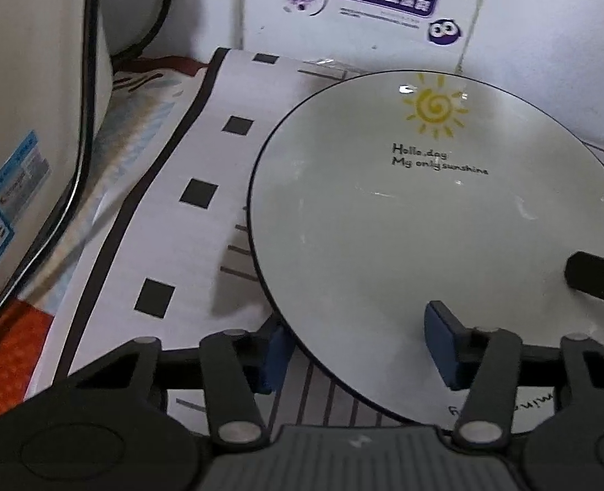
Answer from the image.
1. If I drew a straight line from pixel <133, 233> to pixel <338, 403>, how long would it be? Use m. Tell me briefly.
~0.116 metres
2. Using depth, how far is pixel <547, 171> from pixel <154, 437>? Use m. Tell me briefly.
Straight line: 0.208 metres.
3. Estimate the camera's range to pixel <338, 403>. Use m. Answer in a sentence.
I'd estimate 0.148 metres.
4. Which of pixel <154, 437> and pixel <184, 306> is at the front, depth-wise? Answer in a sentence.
The closer one is pixel <154, 437>.
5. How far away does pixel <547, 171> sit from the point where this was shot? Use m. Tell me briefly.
About 0.184 metres.
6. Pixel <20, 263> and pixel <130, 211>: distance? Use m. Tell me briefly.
Looks like 0.061 metres.
